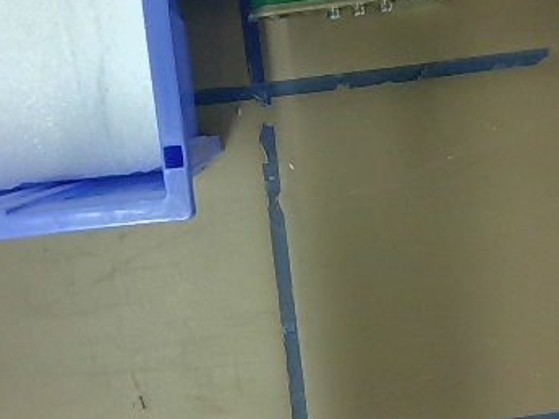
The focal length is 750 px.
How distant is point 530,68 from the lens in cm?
46.9

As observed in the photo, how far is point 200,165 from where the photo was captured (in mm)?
423

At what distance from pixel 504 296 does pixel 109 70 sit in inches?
11.30

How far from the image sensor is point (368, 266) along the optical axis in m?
0.488

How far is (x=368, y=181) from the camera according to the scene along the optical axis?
481 millimetres

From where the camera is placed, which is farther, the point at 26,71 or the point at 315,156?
the point at 315,156

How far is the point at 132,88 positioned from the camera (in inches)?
17.52

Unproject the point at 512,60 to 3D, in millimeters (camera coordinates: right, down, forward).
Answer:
(148, -94, 469)

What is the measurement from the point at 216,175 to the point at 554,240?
0.223 metres

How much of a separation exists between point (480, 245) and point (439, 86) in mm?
106

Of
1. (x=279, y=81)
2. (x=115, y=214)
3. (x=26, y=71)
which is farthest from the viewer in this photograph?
(x=279, y=81)

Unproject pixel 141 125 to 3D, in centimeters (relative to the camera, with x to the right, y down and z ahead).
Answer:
(-8.2, -5.0, 44.8)

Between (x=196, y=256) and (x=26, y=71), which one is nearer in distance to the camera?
(x=26, y=71)

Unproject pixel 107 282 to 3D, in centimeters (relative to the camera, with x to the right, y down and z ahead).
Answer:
(-11.1, 4.7, 49.3)

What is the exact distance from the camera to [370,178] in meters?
0.481

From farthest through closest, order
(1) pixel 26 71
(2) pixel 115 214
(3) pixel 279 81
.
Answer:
(3) pixel 279 81 → (1) pixel 26 71 → (2) pixel 115 214

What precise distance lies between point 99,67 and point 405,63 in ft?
0.617

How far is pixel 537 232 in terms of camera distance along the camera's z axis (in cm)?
48.2

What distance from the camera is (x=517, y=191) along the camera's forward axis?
18.87 inches

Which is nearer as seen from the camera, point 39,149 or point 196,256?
point 39,149

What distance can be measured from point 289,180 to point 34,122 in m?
0.158

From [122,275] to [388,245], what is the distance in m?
0.174

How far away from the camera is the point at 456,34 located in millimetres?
468
